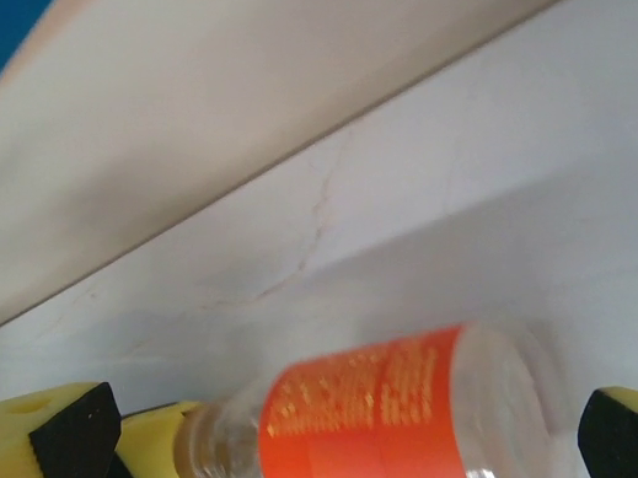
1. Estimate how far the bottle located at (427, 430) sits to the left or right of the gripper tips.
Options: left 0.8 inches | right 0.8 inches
right 0.8 inches
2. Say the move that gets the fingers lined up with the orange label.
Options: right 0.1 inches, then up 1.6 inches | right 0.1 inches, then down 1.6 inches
right 0.1 inches, then down 1.6 inches
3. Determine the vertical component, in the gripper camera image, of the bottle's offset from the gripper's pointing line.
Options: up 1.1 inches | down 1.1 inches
down 1.1 inches
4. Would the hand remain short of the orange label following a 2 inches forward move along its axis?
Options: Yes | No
No
